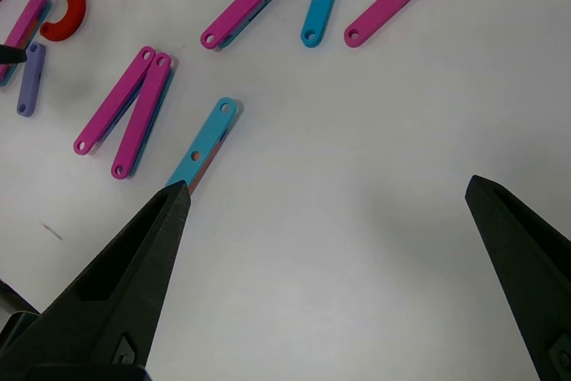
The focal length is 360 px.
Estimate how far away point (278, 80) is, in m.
0.323
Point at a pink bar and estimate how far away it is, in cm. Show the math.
Pixel: (110, 107)
Endpoints: (78, 153), (153, 48)
Size in the image = √((153 − 78)² + (153 − 48)²) = 129 px
True size ≈ 13.0 cm
Depth = focal length × true size ÷ size in the image = 360 × 13.0 ÷ 129 = 36.3 cm
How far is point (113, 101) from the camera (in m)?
0.356
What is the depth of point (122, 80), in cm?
35.7
